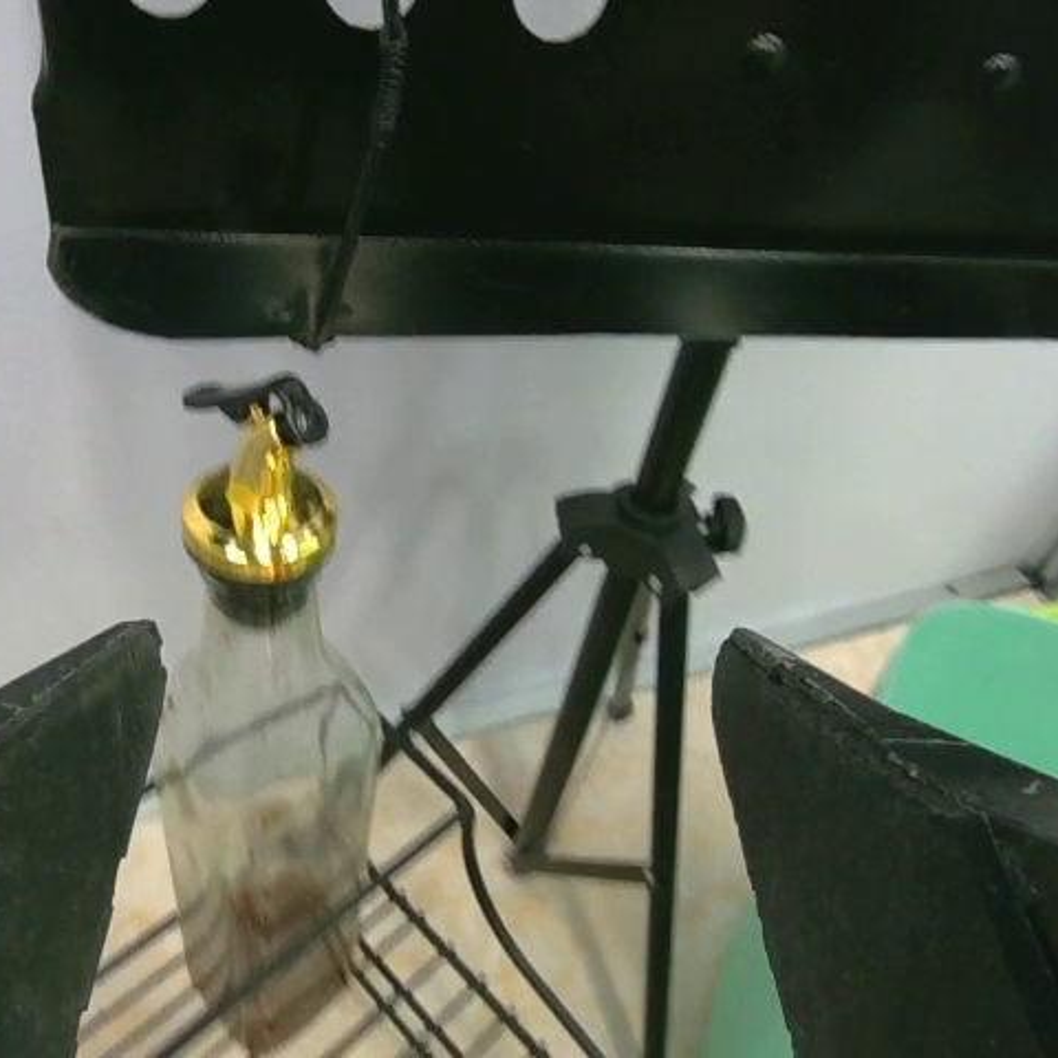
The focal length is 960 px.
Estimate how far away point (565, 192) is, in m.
0.242
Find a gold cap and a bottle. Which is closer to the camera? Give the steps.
Gold cap: pixel (258, 505), depth ≈ 21.0 cm
Bottle: pixel (265, 765), depth ≈ 25.7 cm
Comparison: 21.0 < 25.7
Answer: gold cap
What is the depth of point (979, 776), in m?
0.088
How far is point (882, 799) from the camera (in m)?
0.092
